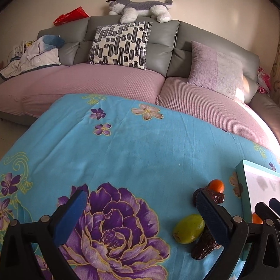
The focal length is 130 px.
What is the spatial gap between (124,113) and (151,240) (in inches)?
11.70

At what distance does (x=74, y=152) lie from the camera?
231 millimetres

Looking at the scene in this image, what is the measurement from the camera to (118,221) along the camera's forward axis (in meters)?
0.16

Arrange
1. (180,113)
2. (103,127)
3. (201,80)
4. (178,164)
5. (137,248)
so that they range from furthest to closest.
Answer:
(201,80) > (180,113) > (103,127) > (178,164) > (137,248)

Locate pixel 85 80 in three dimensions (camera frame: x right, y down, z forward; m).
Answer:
(-0.245, -0.270, 0.518)

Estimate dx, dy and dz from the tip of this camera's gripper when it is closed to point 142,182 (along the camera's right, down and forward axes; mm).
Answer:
(4, 25, 87)

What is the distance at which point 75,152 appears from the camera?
23.2 centimetres

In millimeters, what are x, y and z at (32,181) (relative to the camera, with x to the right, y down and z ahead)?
(-191, 67, 168)

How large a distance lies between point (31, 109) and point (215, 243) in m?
0.86

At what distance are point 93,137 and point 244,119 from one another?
0.63 m

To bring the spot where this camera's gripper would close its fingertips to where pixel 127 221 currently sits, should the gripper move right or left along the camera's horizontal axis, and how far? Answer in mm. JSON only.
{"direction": "left", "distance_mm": 19}

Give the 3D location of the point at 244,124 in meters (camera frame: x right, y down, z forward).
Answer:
(0.459, -0.078, 0.446)

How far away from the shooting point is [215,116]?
44.6 cm

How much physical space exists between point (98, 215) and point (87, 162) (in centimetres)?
10.0

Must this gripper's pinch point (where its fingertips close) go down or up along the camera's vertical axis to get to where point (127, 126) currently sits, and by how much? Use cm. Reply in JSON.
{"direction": "up", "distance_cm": 7.9}

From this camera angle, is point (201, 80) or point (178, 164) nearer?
point (178, 164)

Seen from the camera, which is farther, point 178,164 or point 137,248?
point 178,164

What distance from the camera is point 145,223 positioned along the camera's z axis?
16.1 cm

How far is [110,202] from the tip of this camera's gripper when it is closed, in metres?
0.08

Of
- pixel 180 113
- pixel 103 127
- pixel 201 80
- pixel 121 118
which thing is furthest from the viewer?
pixel 201 80

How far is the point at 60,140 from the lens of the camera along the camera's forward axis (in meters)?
0.25

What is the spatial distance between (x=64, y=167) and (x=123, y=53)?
75.5 cm

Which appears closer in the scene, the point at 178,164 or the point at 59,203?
the point at 59,203

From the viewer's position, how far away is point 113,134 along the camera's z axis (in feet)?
0.93

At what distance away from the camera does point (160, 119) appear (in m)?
0.35

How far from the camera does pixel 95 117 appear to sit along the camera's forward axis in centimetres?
31.9

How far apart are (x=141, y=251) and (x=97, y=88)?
1.719 ft
